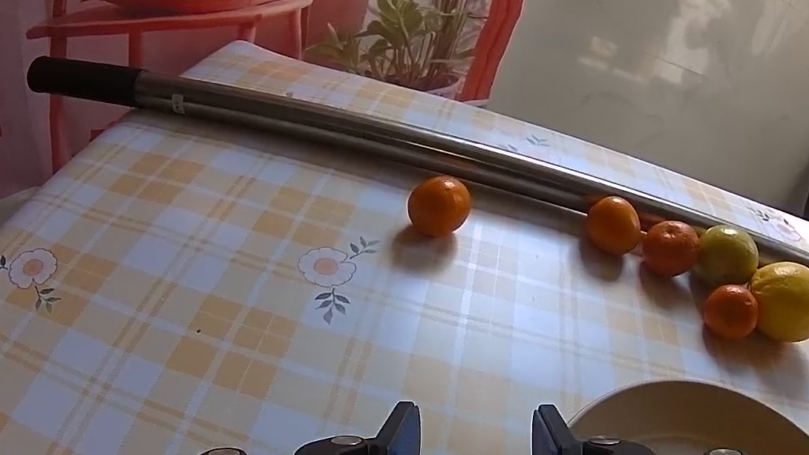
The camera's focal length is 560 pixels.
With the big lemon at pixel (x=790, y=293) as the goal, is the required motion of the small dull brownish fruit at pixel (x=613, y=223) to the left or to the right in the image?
right

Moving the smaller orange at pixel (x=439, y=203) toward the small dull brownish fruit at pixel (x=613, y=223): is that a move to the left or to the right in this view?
right

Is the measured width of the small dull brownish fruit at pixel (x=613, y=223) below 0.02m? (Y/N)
N

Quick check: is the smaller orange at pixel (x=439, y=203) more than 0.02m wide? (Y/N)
Y

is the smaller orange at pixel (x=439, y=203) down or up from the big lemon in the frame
up

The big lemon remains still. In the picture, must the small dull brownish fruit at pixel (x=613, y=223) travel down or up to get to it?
down

